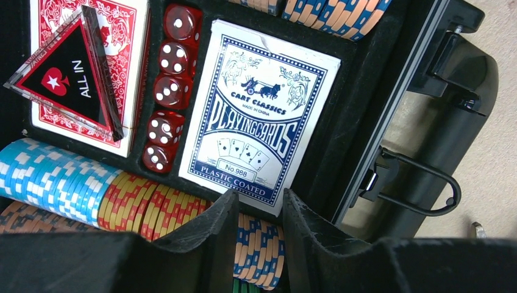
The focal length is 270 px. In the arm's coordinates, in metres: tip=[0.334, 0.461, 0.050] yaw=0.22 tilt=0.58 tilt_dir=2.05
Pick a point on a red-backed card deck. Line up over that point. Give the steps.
Red-backed card deck: at (122, 14)
Spot straight below the gripper: (261, 194)
Gap right in the image ≈ -0.072 m
Gap up in the image ≈ 0.097 m
Image right, in the arm's axes = (cos(yaw), sin(yaw)) = (cos(0.22), sin(0.22)) = (0.976, 0.218)
Image up, in the arm's axes = (-sin(yaw), cos(yaw)) = (-0.218, 0.976)
Move = gap right × image right + gap up × image up = -0.072 × (0.976, 0.218) + 0.097 × (-0.218, 0.976) = (-0.091, 0.079) m
New position = tip + move = (0.334, 0.461) + (-0.091, 0.079) = (0.243, 0.540) m
Length of the move = √((-0.091)² + 0.079²) = 0.121 m
Lined up to begin with (within 0.02 m)? 0.121 ≥ 0.02, so no
